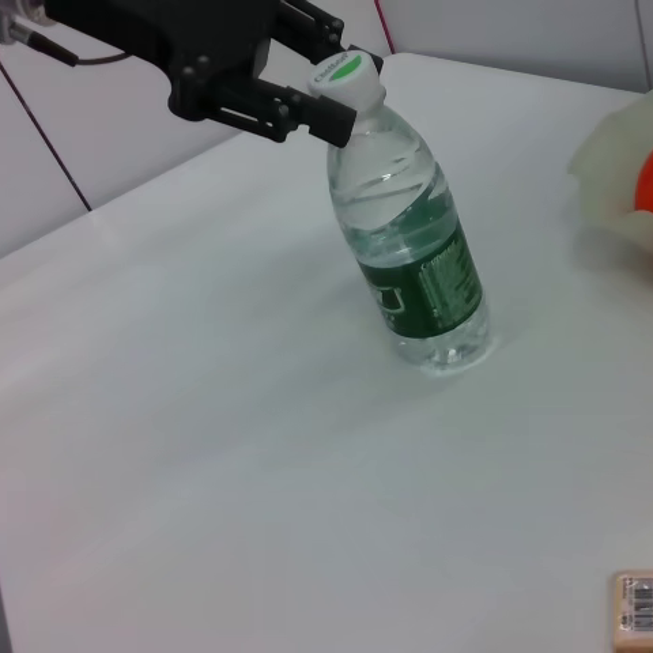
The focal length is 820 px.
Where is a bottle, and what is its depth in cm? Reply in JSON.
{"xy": [393, 204], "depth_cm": 41.8}
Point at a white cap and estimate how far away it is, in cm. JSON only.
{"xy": [346, 78], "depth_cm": 39.5}
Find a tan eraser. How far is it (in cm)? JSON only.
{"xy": [645, 592], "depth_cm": 30.6}
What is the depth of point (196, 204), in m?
0.81
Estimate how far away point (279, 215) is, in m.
0.72
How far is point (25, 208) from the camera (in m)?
0.87
